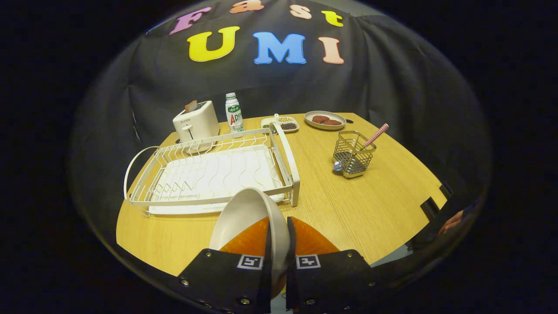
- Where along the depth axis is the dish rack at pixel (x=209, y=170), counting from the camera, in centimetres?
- 37.2 centimetres
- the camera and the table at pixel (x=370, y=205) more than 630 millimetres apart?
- no
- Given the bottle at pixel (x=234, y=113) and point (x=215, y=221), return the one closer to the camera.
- point (x=215, y=221)
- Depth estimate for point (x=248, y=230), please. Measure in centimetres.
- 10.8 centimetres
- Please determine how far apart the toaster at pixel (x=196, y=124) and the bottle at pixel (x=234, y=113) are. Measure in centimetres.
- 13.9 centimetres
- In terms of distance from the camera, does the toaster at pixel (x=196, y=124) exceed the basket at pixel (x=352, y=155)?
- yes
